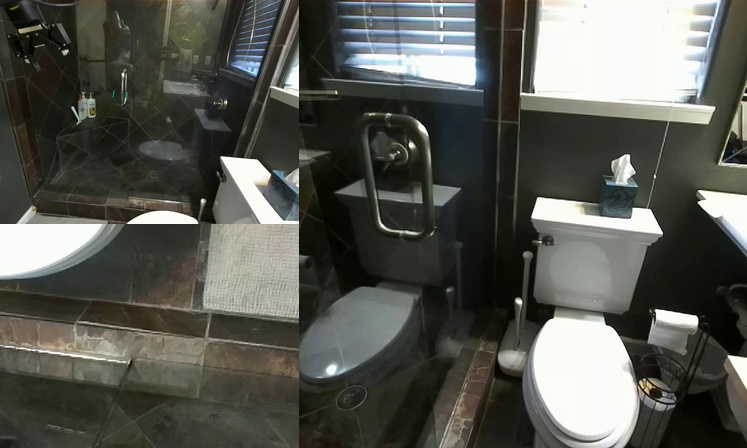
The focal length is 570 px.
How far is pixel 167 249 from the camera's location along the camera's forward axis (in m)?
1.394

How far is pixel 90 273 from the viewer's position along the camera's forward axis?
1455 mm

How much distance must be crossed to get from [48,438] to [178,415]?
0.309m

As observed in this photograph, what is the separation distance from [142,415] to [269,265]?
0.450 m

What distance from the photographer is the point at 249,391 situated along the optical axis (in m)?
1.344

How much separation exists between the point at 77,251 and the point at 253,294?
536 millimetres

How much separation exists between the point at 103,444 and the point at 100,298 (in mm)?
417

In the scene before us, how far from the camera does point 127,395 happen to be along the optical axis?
1.387m

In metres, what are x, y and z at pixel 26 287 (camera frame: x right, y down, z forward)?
(-0.329, -0.129, 1.490)

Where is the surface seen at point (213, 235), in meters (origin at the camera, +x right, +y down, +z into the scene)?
(0.141, -0.229, 1.363)

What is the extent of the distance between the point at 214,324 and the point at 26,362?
1.529ft

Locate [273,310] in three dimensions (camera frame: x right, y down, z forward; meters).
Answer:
(0.289, -0.057, 1.415)

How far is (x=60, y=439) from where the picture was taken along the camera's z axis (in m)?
1.235

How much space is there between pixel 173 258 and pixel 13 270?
0.469m

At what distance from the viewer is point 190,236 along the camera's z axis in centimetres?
137.2

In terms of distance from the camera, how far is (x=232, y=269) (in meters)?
1.389

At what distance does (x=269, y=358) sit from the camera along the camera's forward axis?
1.298m

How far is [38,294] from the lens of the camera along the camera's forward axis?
1481mm
